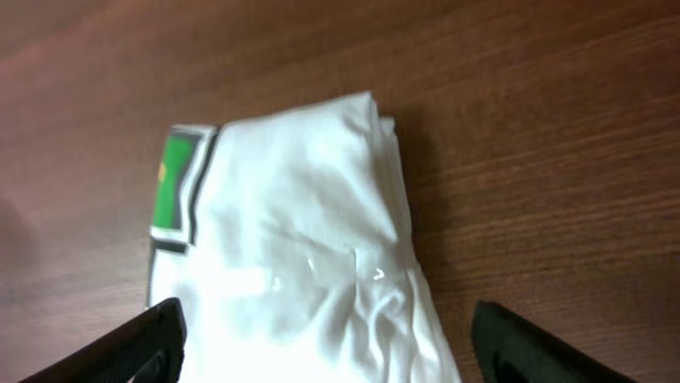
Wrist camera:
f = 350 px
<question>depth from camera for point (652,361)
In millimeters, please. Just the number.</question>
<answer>138</answer>
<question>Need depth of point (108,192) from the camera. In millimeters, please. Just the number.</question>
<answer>244</answer>
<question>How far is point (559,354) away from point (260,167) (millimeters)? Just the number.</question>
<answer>143</answer>
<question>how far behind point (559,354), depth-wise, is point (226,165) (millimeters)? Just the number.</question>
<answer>118</answer>
